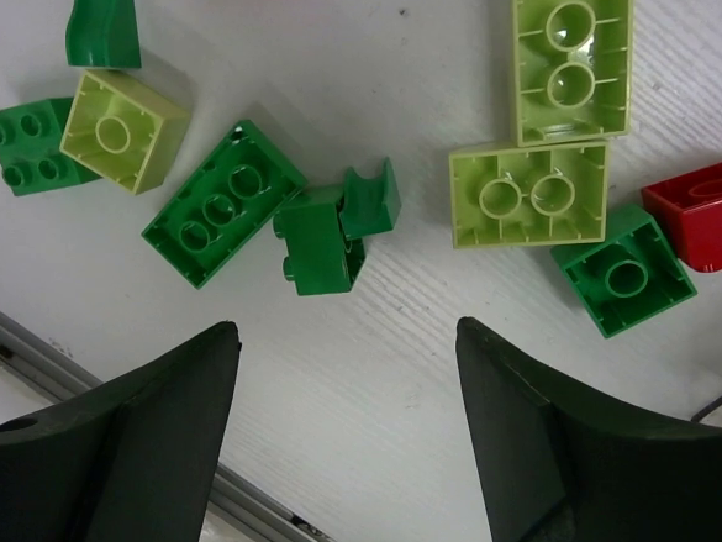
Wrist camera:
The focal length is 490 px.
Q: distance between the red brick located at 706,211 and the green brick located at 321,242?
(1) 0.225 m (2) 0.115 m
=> (2) 0.115 m
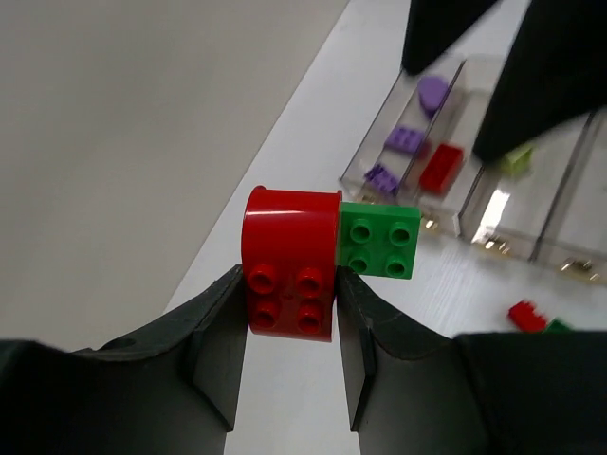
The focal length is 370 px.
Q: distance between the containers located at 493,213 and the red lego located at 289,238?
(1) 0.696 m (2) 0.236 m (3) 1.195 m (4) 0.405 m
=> (4) 0.405 m
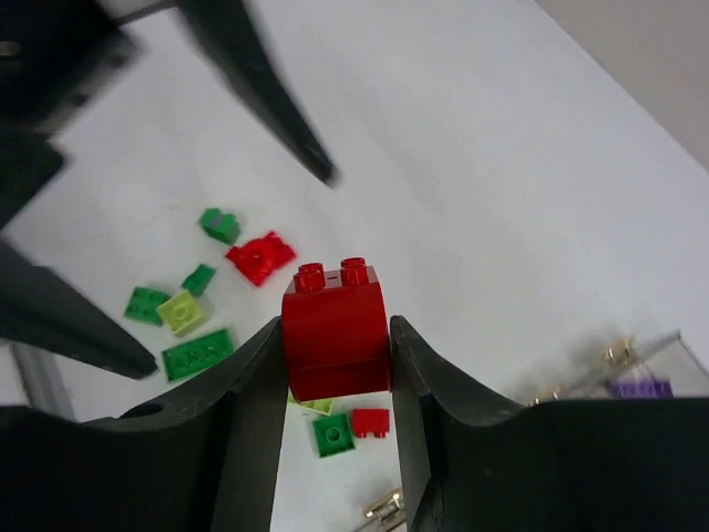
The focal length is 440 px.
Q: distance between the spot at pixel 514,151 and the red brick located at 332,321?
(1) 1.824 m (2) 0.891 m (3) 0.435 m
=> (3) 0.435 m
